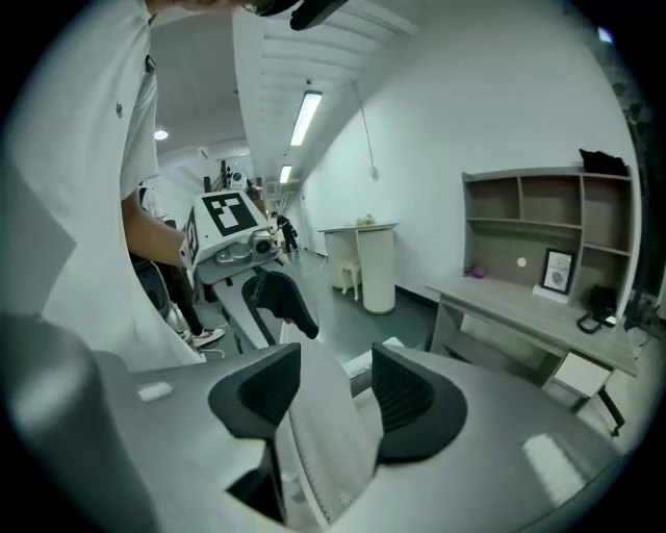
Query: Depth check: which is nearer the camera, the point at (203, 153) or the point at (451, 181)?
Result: point at (451, 181)
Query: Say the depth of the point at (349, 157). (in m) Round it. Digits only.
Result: 1.8
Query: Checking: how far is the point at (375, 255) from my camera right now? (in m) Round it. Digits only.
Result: 1.2
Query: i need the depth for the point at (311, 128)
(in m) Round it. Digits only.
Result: 2.2
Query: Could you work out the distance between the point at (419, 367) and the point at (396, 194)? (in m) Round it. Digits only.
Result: 1.6
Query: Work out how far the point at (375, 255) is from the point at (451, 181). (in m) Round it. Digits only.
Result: 0.8
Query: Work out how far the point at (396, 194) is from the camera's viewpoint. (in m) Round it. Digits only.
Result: 1.3
